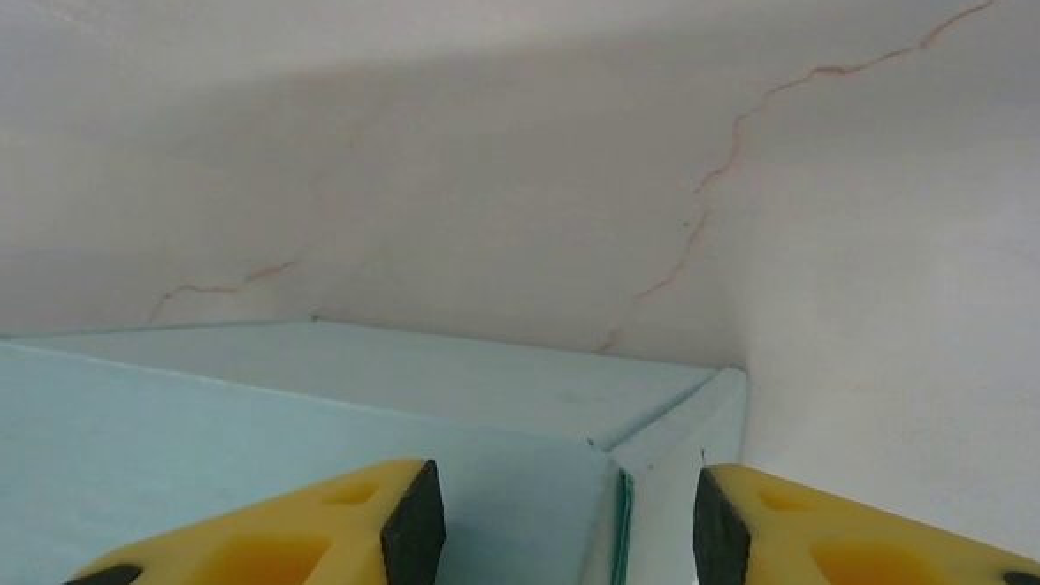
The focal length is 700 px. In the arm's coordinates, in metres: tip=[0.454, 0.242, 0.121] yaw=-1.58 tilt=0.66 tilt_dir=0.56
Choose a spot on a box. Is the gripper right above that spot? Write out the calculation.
Box: pixel (140, 433)
Going straight down, the gripper lands at: (569, 495)
Error right in the picture: about -0.082 m
Error up in the picture: about 0.002 m
Picture right, in the arm's axes = (cos(yaw), sin(yaw)) = (cos(-1.58), sin(-1.58)) = (-0.009, -1.000)
Picture up, in the arm's axes = (-sin(yaw), cos(yaw)) = (1.000, -0.009)
Move = error right * picture right + error up * picture up = -0.082 * (-0.009, -1.000) + 0.002 * (1.000, -0.009) = (0.003, 0.082) m
Target = tip + move = (0.454, 0.242) + (0.003, 0.082) = (0.457, 0.324) m
Distance to move = sqrt(0.003^2 + 0.082^2) = 0.082 m
Lined up (within 0.02 m)? 0.082 >= 0.02, so no
